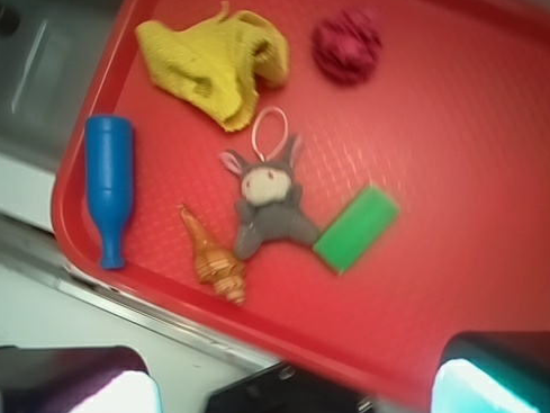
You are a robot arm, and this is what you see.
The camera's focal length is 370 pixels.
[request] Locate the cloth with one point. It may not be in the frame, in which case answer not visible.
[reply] 213,62
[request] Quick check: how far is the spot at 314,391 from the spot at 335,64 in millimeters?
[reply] 233 millimetres
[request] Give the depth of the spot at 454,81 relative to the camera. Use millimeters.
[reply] 274 millimetres
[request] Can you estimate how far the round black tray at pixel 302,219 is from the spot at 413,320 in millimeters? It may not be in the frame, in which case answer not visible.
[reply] not visible
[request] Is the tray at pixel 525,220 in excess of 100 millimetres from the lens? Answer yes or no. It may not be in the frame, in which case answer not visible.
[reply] yes
